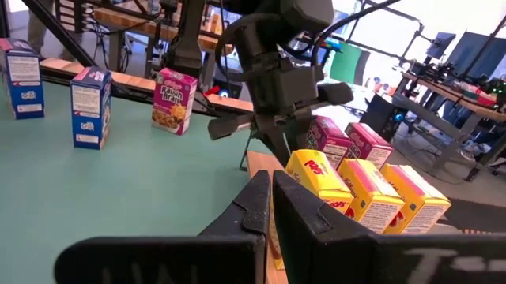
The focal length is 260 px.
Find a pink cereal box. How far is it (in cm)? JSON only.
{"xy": [371, 149], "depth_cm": 38.3}
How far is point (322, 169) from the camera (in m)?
0.265
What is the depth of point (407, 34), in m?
3.895
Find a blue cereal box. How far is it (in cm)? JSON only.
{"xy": [90, 84], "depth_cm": 38.8}
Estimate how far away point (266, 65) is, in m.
0.298
